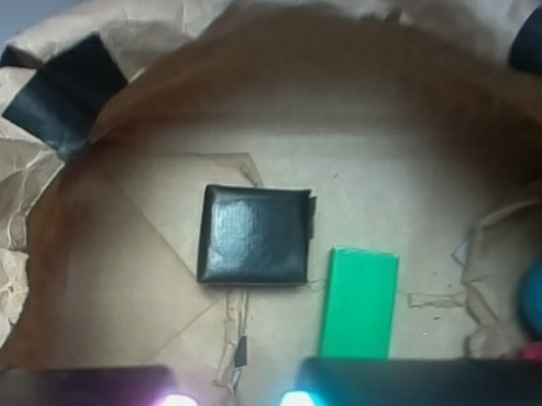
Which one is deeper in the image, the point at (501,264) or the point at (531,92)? point at (501,264)
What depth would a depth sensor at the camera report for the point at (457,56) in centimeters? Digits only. 16.6
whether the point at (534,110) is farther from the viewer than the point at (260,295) No
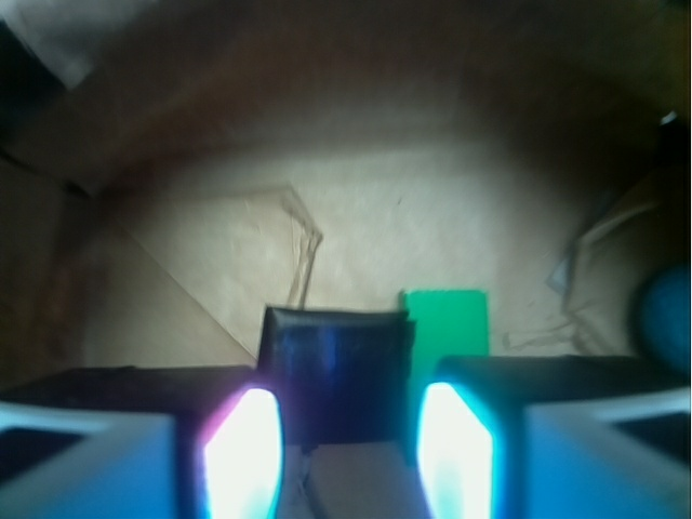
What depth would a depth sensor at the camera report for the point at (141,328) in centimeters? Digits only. 14.2
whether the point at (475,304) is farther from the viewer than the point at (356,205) No
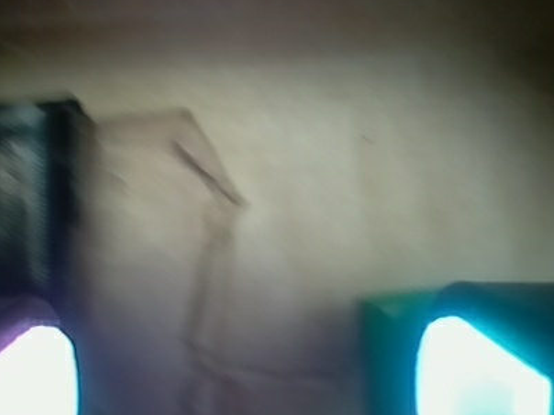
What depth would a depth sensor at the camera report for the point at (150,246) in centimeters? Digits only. 9.7
